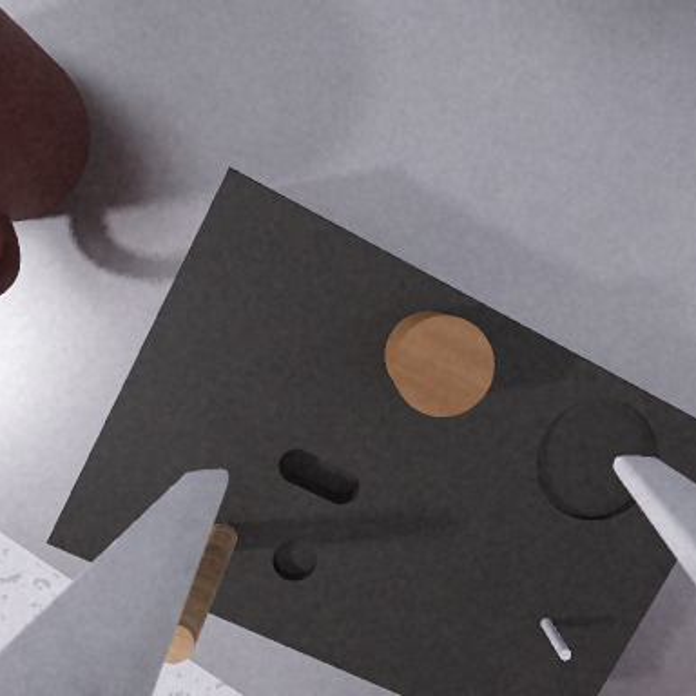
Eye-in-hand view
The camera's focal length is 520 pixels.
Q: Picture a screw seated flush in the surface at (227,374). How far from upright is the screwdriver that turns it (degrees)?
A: 0°
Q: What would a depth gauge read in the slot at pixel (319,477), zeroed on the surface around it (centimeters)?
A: 1 cm
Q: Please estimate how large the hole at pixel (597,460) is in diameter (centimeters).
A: 5 cm
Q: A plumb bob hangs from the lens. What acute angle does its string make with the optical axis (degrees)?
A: 7°
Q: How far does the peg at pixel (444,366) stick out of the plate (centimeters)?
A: 3 cm
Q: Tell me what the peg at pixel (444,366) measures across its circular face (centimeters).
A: 3 cm
